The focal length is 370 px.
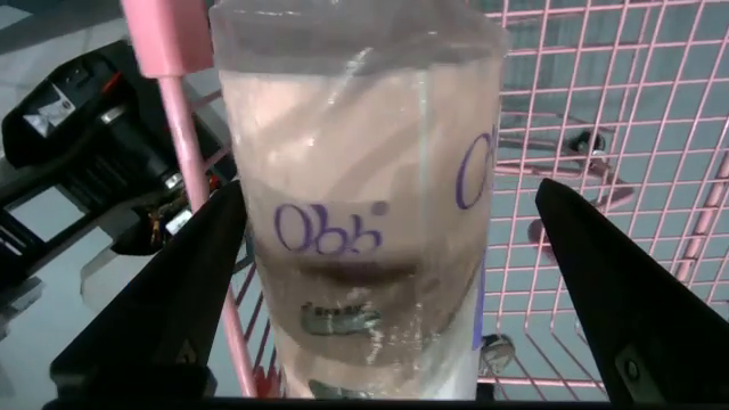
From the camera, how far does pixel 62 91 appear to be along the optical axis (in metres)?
0.63

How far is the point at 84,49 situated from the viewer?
1.875 feet

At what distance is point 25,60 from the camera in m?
0.57

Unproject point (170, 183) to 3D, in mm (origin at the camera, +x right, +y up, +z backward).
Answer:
(-359, 43, -704)

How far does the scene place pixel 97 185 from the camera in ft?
2.09

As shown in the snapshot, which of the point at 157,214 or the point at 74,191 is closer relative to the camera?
the point at 74,191

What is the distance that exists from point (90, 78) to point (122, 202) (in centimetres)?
21.0

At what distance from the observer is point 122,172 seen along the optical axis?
0.66 meters

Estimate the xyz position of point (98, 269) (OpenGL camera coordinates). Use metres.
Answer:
(-0.531, -0.127, -0.756)

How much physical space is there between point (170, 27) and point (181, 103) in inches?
0.85

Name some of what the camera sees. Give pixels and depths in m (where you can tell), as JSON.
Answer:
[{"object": "pink rim post", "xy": [170, 34], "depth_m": 0.109}, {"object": "tissue pack", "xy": [365, 228]}]

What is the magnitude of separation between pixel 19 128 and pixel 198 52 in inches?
30.45

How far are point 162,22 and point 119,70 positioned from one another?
0.61 metres

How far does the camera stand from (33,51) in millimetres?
568

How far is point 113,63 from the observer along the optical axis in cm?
59.1

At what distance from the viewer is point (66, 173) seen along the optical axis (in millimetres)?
618
